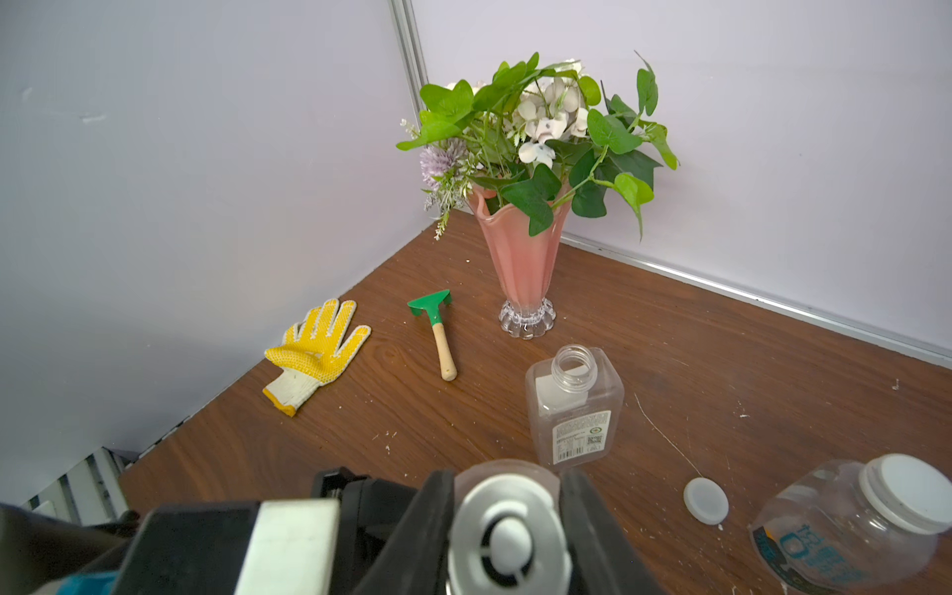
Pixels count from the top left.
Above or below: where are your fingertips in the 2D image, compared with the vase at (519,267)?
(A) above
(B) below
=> (B)
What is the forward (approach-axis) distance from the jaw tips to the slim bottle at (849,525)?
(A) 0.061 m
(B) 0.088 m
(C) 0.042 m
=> (B)
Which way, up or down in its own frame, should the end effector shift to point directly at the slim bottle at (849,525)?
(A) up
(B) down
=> (B)
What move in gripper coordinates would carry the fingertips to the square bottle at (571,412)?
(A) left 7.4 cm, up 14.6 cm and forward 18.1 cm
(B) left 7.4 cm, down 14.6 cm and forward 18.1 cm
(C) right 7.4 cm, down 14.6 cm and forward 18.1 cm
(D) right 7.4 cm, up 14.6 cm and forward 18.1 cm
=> (C)
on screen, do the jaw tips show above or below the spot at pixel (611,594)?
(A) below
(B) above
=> (B)
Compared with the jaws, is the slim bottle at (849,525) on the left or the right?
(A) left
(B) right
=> (B)
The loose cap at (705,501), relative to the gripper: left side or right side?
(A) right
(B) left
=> (A)
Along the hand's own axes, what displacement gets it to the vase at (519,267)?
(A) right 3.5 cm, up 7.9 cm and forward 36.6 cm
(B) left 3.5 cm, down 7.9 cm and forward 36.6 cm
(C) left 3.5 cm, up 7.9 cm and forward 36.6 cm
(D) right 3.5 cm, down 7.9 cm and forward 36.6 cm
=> (D)
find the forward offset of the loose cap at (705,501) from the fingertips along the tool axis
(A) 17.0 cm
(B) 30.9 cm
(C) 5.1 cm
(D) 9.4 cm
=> (A)
